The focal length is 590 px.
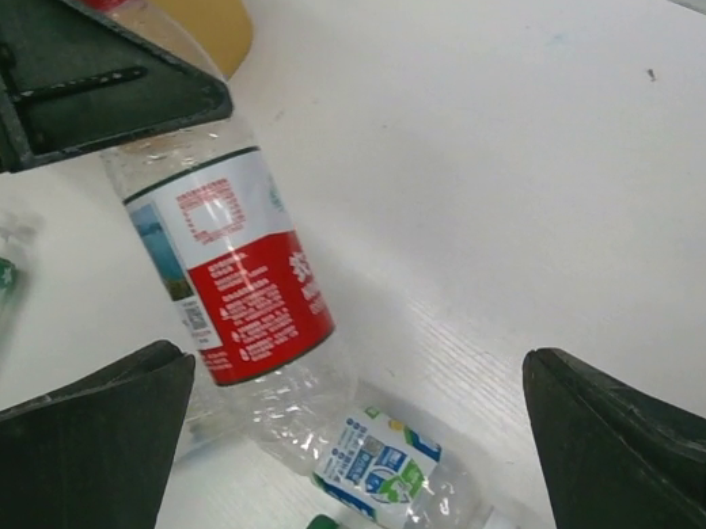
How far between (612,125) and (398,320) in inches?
9.26

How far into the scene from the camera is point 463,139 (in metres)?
0.502

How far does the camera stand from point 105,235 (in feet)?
1.868

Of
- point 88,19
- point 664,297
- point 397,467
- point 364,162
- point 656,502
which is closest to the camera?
point 656,502

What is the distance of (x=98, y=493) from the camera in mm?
97

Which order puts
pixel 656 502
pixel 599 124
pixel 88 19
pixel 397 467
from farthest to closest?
pixel 599 124, pixel 397 467, pixel 88 19, pixel 656 502

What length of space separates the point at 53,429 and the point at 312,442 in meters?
0.319

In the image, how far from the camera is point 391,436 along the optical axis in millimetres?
380

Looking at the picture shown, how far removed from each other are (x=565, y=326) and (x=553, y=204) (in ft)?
0.326

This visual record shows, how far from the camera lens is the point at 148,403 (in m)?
0.120

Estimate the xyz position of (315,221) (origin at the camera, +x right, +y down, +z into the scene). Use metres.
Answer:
(-0.032, -0.037, 0.515)

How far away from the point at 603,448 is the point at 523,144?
421mm

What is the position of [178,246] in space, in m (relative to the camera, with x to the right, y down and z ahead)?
(-0.069, -0.007, 0.235)

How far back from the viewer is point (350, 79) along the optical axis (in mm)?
554

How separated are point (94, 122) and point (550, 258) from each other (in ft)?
1.124

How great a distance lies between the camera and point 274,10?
0.607 metres

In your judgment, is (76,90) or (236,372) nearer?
(76,90)

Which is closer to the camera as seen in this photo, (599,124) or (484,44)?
(599,124)

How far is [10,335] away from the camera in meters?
0.560

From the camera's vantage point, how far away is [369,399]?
452mm

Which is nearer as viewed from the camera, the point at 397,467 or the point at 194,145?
the point at 194,145

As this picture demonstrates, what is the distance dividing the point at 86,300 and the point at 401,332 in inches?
11.88

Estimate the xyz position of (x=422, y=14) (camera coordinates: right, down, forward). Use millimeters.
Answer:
(66, -237, 557)
